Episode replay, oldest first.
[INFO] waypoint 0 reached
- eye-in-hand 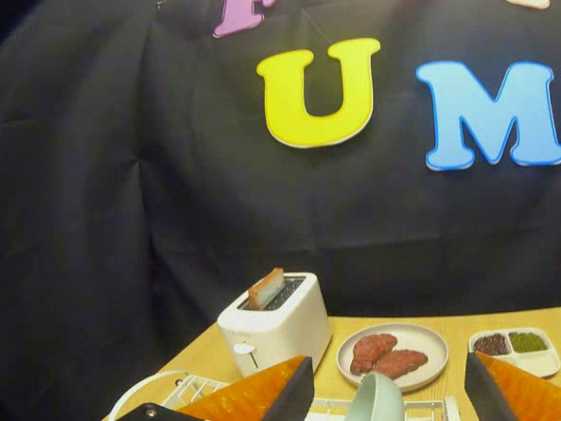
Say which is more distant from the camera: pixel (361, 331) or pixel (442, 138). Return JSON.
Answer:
{"estimate": "pixel (442, 138)"}
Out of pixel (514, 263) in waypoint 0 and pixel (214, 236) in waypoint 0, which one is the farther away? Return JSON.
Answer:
{"estimate": "pixel (214, 236) in waypoint 0"}
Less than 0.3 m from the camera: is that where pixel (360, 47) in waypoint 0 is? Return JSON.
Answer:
{"estimate": false}
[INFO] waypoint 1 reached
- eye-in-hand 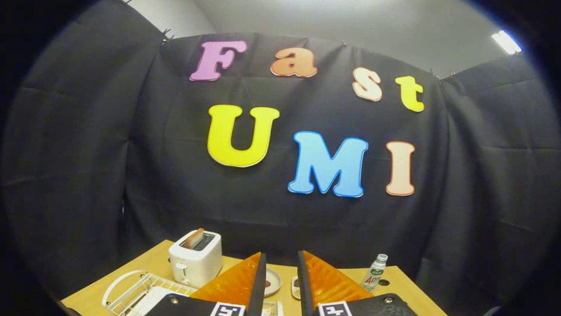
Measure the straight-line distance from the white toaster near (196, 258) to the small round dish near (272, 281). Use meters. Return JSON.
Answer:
{"estimate_m": 0.288}
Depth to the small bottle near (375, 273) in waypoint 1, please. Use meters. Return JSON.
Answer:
{"estimate_m": 0.447}
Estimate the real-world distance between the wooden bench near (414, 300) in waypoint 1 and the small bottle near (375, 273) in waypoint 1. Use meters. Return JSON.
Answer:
{"estimate_m": 0.246}
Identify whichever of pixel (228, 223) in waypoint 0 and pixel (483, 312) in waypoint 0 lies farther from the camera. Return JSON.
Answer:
{"estimate": "pixel (228, 223) in waypoint 0"}
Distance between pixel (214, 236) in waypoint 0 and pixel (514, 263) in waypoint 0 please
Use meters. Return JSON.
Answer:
{"estimate_m": 0.796}
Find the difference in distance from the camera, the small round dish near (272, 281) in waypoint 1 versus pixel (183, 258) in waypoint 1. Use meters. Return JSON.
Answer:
{"estimate_m": 0.119}
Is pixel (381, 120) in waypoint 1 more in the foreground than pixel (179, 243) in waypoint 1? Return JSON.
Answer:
{"estimate": false}
